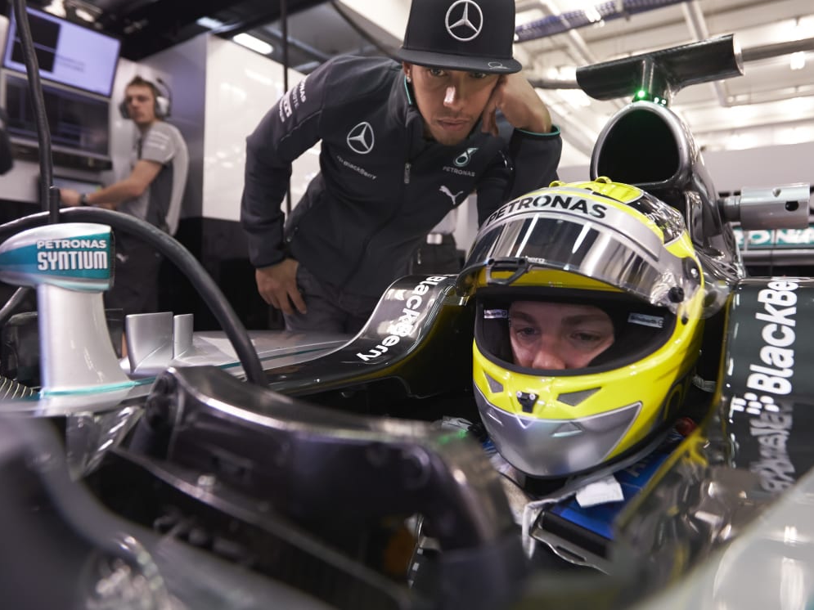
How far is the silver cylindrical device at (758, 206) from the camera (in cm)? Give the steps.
Edges: (719, 207), (809, 205)
True size ~ 19.6 cm
Size in the image = sqrt((809 - 719)**2 + (207 - 205)**2) = 90 px
Focal length ~ 580 px
Distance = focal length * true size / size in the image = 580 * 19.6 / 90 = 126.3 cm
